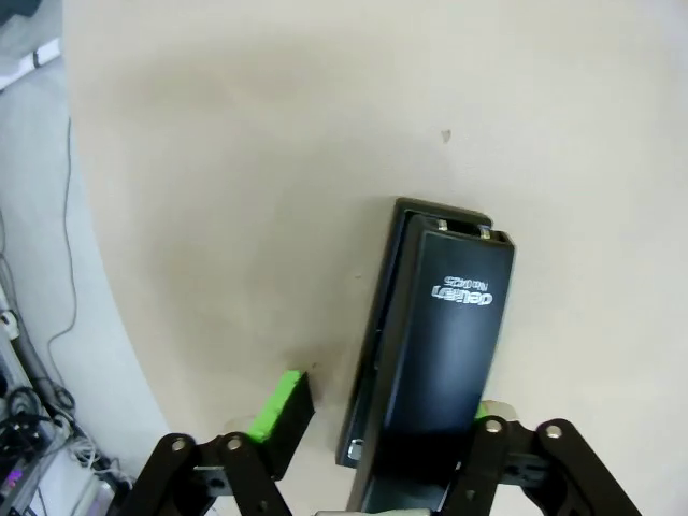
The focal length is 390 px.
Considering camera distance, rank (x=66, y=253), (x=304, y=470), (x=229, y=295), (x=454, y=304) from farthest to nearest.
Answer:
(x=66, y=253)
(x=304, y=470)
(x=229, y=295)
(x=454, y=304)

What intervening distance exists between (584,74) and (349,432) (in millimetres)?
164

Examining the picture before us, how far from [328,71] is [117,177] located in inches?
3.22

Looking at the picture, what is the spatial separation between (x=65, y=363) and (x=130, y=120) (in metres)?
1.518

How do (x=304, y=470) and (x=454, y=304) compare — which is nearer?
(x=454, y=304)

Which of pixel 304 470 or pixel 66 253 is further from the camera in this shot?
pixel 66 253

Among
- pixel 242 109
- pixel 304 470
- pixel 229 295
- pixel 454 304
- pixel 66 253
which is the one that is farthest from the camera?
pixel 66 253

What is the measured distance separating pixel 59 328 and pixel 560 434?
1.512 m

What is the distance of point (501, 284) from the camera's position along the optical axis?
9.3cm

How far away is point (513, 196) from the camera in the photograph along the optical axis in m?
0.126

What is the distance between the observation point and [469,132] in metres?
0.118

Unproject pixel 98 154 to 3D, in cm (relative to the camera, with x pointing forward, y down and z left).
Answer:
(11.7, -3.9, 8.8)

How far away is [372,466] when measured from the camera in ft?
0.327

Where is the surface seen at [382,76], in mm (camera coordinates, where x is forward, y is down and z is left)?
(112, -58, -12)

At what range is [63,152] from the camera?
911 millimetres

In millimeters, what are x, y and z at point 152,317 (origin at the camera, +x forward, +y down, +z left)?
(141, 21, 76)

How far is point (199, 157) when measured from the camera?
12.0cm

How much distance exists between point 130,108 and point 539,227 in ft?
0.493

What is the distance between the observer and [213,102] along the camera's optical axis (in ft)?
0.372

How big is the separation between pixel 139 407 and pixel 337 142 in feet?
4.829

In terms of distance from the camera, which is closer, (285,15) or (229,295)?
(285,15)

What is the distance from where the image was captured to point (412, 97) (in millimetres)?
114

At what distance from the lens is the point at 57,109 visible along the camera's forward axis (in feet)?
2.838
